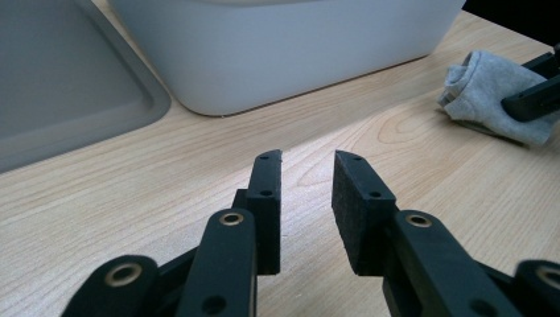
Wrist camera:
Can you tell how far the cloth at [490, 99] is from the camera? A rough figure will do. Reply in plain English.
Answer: Close to 210mm.
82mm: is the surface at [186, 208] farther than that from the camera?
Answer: Yep.
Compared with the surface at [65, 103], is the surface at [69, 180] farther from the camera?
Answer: Nope.
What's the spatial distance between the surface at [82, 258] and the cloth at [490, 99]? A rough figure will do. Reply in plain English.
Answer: The distance is about 269mm.
